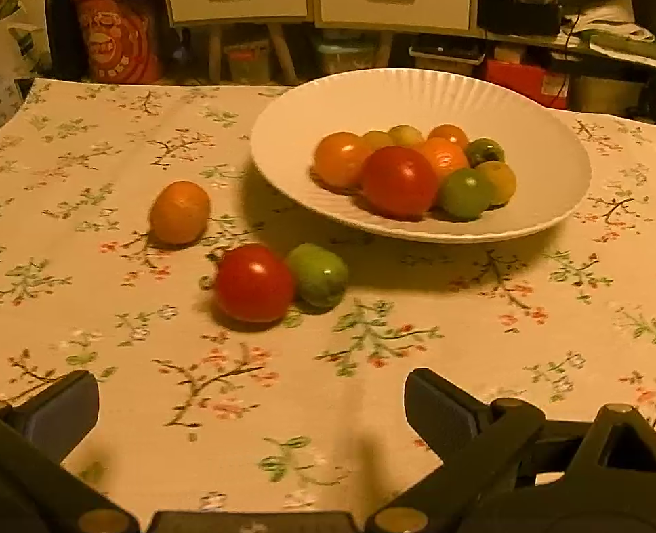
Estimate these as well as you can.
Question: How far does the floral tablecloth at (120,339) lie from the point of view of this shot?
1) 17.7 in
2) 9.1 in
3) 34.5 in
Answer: 2) 9.1 in

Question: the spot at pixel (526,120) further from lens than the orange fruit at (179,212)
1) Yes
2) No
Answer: 1) Yes

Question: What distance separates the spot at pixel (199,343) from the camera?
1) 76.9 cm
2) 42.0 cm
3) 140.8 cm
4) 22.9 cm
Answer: 4) 22.9 cm

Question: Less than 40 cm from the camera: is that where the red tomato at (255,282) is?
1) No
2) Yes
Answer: 2) Yes

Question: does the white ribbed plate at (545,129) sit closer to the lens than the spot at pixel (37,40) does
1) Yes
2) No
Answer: 1) Yes

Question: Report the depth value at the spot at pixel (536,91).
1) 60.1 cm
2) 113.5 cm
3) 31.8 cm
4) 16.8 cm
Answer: 2) 113.5 cm

